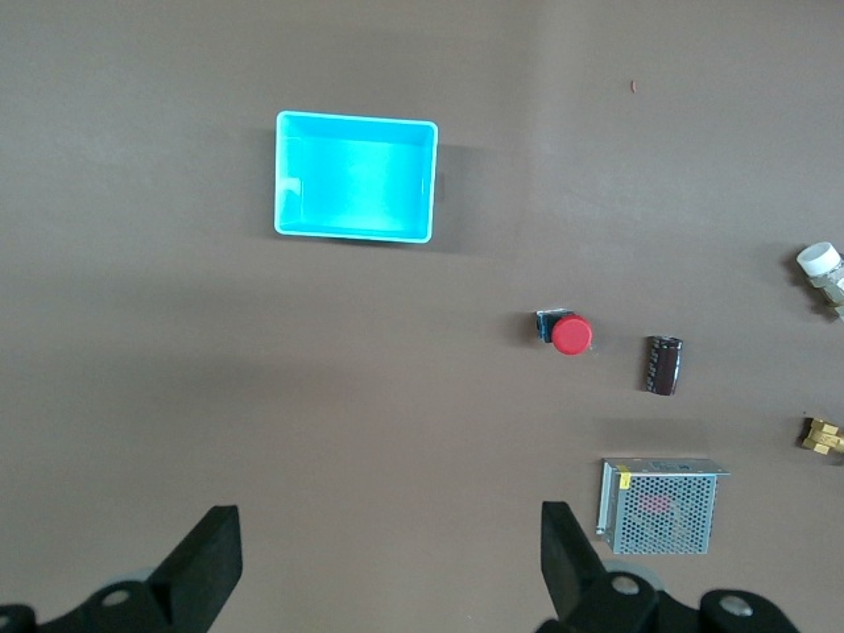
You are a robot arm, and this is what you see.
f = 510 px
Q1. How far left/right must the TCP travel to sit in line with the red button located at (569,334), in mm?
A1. 145 millimeters right.

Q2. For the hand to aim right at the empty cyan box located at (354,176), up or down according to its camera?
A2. Up.

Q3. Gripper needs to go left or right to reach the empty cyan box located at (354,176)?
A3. Left.

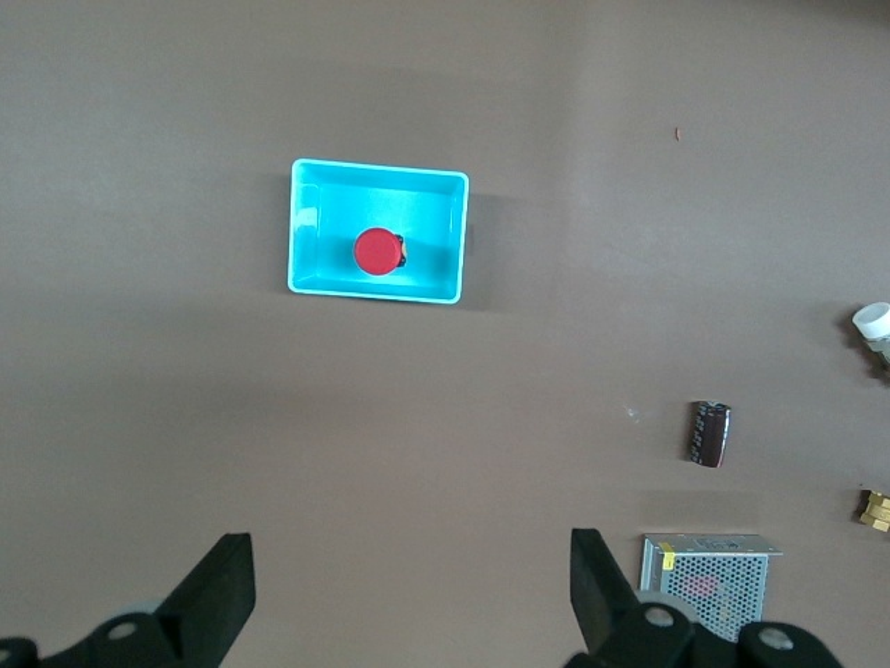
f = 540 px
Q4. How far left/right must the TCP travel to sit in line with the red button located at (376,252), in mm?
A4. 49 millimeters left.

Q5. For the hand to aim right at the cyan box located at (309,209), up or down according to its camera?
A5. Up.

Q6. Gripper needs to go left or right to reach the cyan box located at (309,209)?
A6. Left.

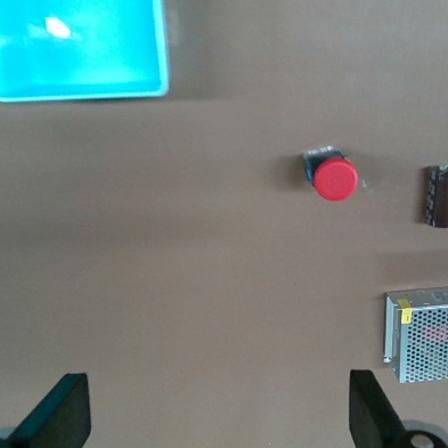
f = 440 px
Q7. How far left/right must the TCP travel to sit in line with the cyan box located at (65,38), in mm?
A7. 163 millimeters left.

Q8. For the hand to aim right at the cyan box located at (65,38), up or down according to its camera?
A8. Up.

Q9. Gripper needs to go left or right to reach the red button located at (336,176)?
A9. Right.

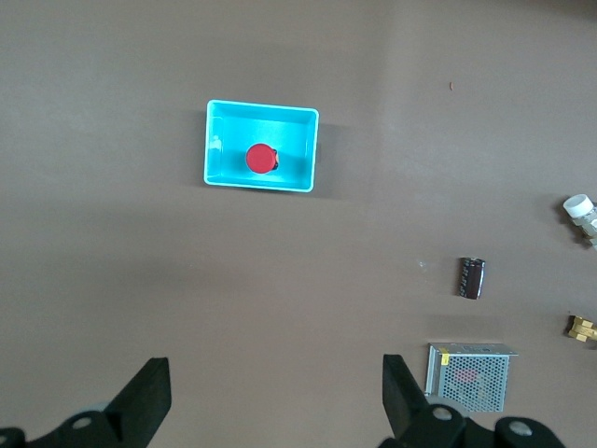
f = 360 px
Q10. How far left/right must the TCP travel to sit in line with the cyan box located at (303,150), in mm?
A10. 13 millimeters right.

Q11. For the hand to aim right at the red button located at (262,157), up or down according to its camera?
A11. Up.

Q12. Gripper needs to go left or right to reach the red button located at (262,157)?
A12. Left.

